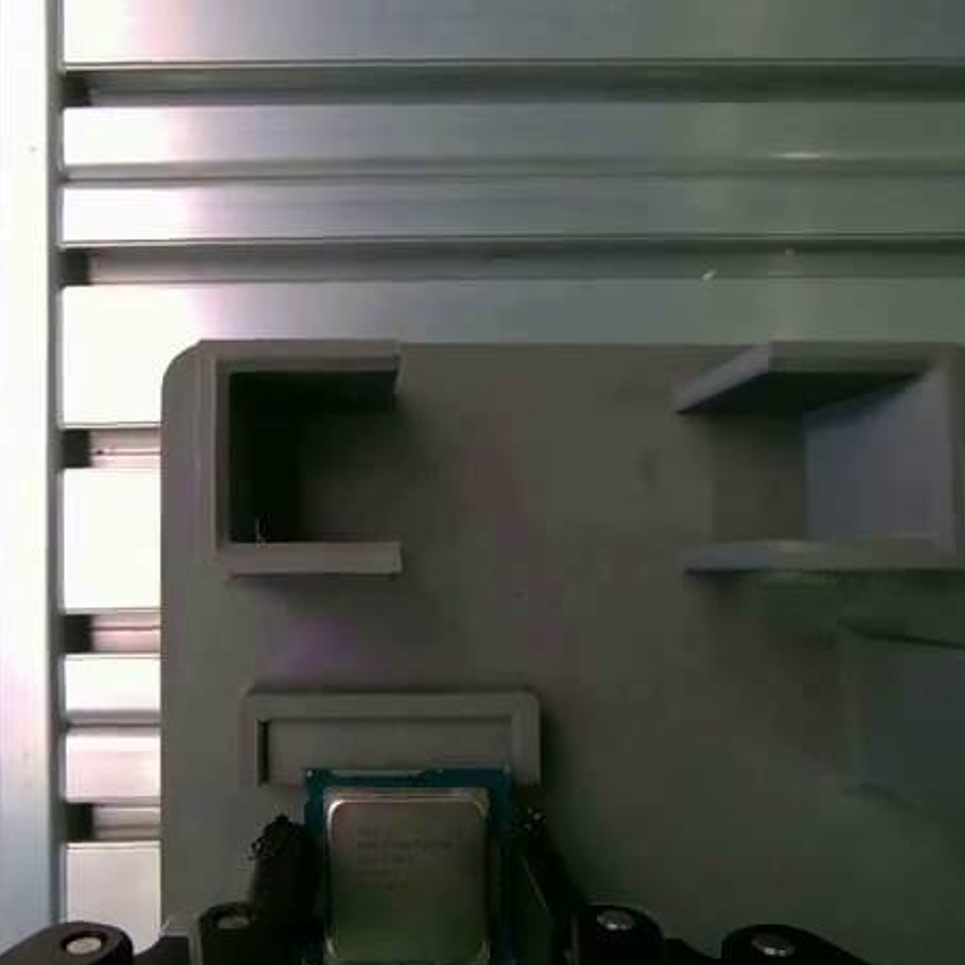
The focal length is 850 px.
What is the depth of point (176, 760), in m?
0.173
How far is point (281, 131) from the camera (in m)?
0.186
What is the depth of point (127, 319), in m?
0.183
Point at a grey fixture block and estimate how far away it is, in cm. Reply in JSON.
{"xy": [878, 439], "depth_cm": 15.3}
